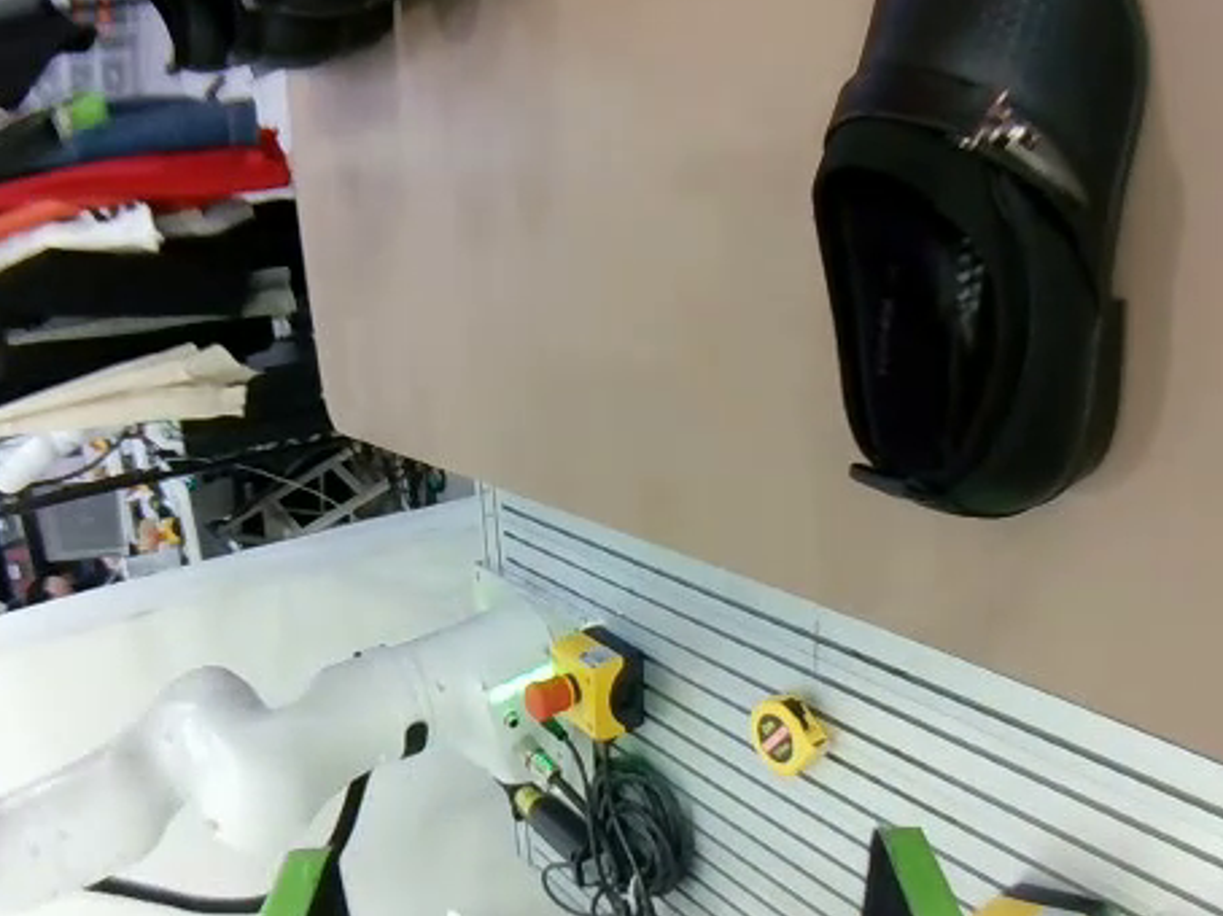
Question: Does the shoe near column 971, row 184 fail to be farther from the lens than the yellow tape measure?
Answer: Yes

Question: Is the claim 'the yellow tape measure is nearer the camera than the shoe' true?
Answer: No

